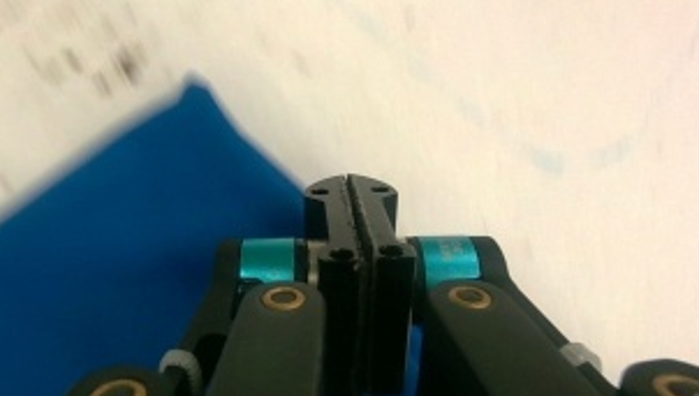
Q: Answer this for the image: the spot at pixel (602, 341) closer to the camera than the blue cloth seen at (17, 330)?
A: no
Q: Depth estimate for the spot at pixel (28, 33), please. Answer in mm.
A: The spot at pixel (28, 33) sits about 120 millimeters away.
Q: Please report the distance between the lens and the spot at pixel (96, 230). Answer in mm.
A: That's 106 millimeters.
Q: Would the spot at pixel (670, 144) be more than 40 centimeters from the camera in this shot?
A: no
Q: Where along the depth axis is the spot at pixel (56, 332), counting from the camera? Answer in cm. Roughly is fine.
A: Approximately 10 centimeters.
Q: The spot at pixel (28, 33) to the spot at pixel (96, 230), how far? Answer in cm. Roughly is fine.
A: Straight line: 6 centimeters.
